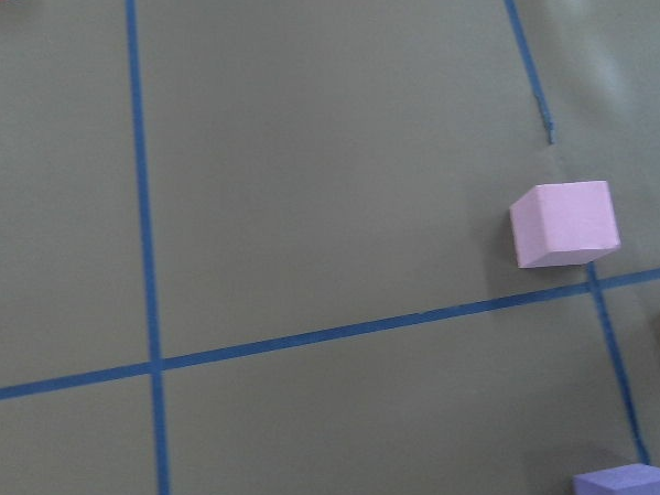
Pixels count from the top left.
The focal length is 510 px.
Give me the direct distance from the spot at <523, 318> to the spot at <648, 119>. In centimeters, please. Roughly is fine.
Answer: The distance is about 26 centimeters.
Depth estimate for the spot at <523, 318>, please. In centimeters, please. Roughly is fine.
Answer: 47 centimeters or so.
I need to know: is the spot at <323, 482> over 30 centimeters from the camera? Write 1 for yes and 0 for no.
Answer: 1
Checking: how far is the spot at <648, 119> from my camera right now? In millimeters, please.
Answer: Its depth is about 538 millimeters.
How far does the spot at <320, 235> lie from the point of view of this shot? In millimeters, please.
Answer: 474 millimeters or so.
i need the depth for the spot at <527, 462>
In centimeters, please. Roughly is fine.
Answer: Depth: 44 centimeters.
